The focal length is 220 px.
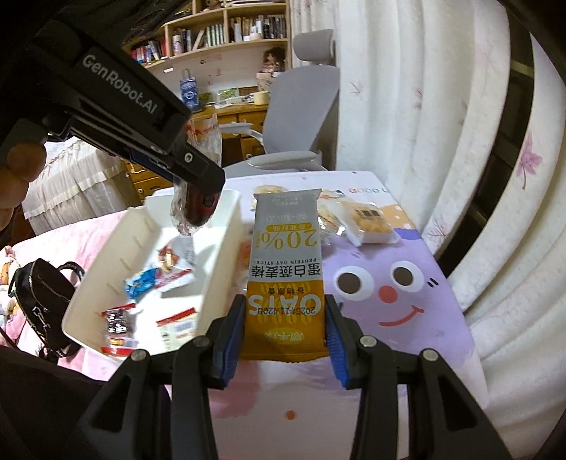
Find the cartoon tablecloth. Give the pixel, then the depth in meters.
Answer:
(425, 283), 0.314 meters

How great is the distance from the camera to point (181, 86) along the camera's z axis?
1.09 m

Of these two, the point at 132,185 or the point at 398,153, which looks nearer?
the point at 398,153

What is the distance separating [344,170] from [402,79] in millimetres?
393

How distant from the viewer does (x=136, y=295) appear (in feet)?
1.03

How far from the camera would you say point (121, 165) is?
114.3 centimetres

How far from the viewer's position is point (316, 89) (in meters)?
0.67

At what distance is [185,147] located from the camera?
0.10m

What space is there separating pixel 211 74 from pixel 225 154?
0.69 m

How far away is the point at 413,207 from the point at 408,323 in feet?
0.87

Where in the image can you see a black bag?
(39, 304)

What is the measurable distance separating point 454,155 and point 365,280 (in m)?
0.27

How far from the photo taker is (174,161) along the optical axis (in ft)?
0.32

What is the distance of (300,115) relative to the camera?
0.77 meters

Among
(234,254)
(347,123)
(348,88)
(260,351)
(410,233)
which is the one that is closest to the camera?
(260,351)

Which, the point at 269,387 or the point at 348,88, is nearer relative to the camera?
the point at 269,387

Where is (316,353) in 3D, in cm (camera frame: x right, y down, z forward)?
(1.6, 5.6, 10.1)

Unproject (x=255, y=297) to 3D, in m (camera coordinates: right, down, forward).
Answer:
(-0.015, 0.029, 0.115)

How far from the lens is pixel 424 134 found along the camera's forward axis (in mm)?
306
